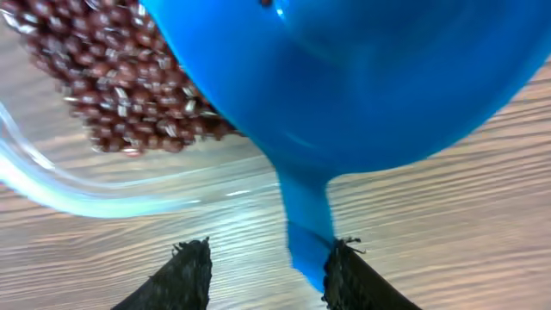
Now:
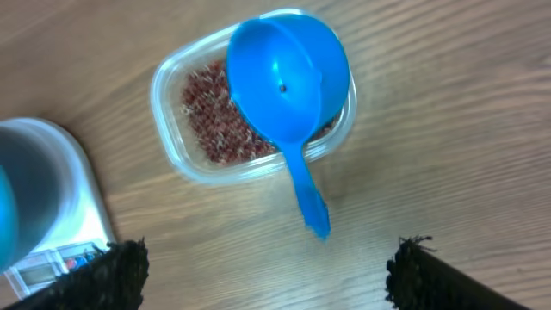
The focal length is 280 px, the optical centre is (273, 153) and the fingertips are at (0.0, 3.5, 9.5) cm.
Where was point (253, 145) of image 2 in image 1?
[196, 122]
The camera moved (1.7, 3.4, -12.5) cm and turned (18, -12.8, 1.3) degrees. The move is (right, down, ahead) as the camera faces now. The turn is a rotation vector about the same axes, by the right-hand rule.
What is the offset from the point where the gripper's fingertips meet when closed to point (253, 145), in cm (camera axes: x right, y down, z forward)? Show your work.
Same point in image 1: (196, 122)
Lens distortion: small
With the camera's turn undone = (196, 122) rotated by (-18, 12.8, -1.3) degrees = (261, 212)
Shift in y = 212 - 145 = 67 px
Pixels from centre = 212 - 153 = 59 px
Depth = (focal length × move down - pixels from centre × move ahead) / shift = (280 × 3.4 - 59 × (-12.5)) / 67 = (952 - (-737.5)) / 67 = 1689.5 / 67 = 25.2 cm
Right of the camera = (x - centre x) × depth / focal length = (253 - 273) × 25.2 / 280 = -1.8 cm
Down from the camera = (y - centre y) × depth / focal length = (145 - 153) × 25.2 / 280 = -0.7 cm
Offset = (right, down, depth) - fingertips = (-1.8, -0.7, 25.2) - (0.0, 3.5, 9.5) = (-1.8, -4.2, 15.7) cm
If I closed now, would that point be between the fingertips? no
